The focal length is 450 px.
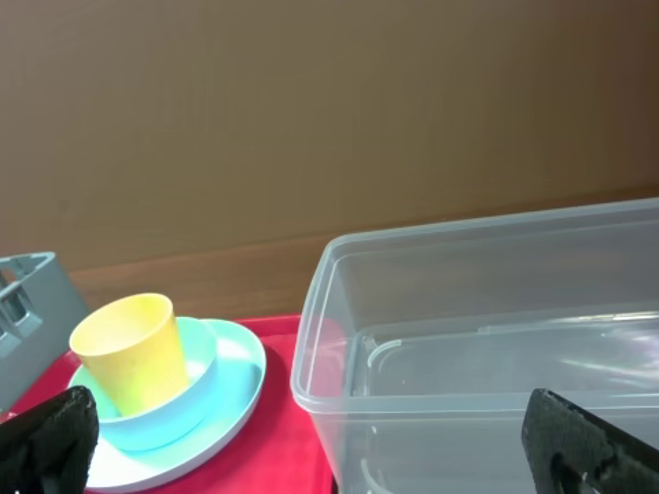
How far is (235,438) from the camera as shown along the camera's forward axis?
1.052ft

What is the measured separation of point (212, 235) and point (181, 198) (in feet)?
0.226

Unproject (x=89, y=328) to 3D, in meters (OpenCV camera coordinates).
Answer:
(-0.180, 0.061, 0.326)

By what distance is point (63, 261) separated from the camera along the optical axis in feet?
2.248

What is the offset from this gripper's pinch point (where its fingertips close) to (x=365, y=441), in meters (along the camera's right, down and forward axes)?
(0.023, 0.064, 0.133)

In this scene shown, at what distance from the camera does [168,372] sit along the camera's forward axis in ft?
1.039

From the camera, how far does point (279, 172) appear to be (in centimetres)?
60.1

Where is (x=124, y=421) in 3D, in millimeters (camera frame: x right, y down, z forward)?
(-136, 116, 287)

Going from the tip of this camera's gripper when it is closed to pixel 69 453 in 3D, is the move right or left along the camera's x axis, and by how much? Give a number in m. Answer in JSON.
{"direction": "left", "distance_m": 0.045}

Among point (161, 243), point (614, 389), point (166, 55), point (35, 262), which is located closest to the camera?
point (614, 389)

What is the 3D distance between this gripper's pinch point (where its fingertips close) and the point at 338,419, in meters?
0.129

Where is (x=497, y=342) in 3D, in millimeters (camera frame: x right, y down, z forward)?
(135, 77, 364)

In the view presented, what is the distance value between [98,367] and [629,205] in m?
0.394

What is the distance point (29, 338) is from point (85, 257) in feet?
0.940

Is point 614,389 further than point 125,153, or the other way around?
point 125,153

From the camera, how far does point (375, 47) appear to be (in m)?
0.525

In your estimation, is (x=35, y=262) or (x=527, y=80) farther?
(x=527, y=80)

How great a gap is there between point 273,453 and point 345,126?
40.2 cm

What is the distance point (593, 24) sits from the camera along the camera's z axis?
20.08 inches

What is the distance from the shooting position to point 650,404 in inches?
7.15

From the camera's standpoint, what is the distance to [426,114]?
1.835 ft

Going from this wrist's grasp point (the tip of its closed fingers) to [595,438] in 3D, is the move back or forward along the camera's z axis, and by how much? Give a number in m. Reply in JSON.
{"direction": "back", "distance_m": 0.020}

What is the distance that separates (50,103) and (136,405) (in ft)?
1.499

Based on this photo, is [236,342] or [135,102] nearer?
[236,342]

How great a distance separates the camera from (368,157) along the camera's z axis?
1.926 ft

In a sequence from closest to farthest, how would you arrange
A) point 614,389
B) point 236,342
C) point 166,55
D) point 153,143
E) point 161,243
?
point 614,389, point 236,342, point 166,55, point 153,143, point 161,243

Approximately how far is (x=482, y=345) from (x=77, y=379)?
32.1cm
